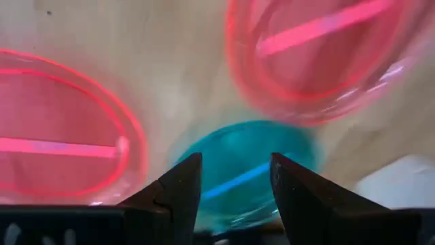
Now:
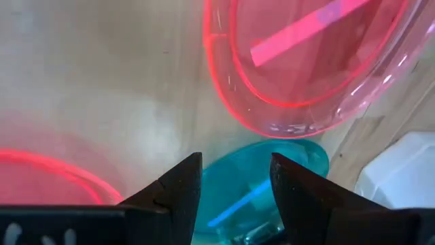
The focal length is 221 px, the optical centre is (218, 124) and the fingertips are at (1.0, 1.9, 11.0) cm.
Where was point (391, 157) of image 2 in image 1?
[388, 174]
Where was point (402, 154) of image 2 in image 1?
[399, 173]
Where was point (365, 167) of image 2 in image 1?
[363, 179]
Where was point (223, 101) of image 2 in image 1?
[235, 82]
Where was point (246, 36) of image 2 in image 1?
[259, 31]
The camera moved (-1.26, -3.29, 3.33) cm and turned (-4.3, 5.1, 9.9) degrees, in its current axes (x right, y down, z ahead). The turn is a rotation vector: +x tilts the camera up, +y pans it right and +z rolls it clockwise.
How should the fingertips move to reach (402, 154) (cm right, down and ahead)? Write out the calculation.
Same point in image 1: (399, 173)
Lens distortion: small
Corrected for the turn = (399, 173) rotated by (4.3, -5.1, -9.9) degrees = (371, 126)
Shift in x = 371 - 402 = -31 px
Pixels from centre = 371 - 218 = 153 px
Depth = (focal length · move right - pixels from centre · move ahead) / shift = (221 · (-1.26) - 153 · 3.33) / (-31) = (-278.46 - 509.49) / (-31) = -787.95 / (-31) = 25.4 cm
Right of the camera ≈ 21.4 cm
Down from the camera ≈ 3.5 cm
Offset = (right, down, depth) - fingertips = (21.4, 3.5, 25.4) - (1.0, 1.9, 11.0) = (20.4, 1.6, 14.4) cm
If I closed now, would that point be between the fingertips? no
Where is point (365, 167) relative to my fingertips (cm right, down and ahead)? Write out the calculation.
Same point in image 1: (363, 179)
Lens distortion: small
Corrected for the turn = (363, 179) rotated by (4.3, -5.1, -9.9) degrees = (340, 137)
Shift in y = 137 - 167 = -30 px
Pixels from centre = 137 - 124 = 13 px
Depth = (focal length · move down - pixels from centre · move ahead) / shift = (221 · (-3.29) - 13 · 3.33) / (-30) = (-727.09 - 43.29) / (-30) = -770.38 / (-30) = 25.7 cm
Right of the camera ≈ 17.3 cm
Down from the camera ≈ 5.1 cm
Offset = (right, down, depth) - fingertips = (17.3, 5.1, 25.7) - (1.0, 1.9, 11.0) = (16.3, 3.2, 14.7) cm
If I closed now, would that point be between the fingertips? no
